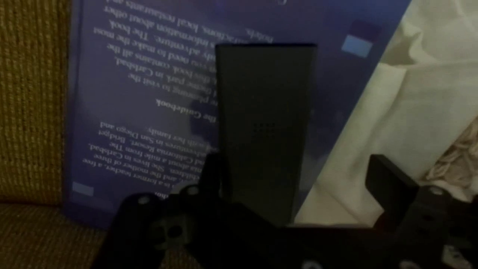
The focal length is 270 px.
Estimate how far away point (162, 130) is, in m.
0.154
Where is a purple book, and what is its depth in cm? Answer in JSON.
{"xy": [146, 115], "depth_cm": 15.1}
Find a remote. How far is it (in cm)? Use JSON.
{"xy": [265, 123], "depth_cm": 13.8}
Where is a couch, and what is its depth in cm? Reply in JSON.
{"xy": [33, 93], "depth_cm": 16.2}
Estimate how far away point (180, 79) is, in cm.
14.1
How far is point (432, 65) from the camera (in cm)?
13.8
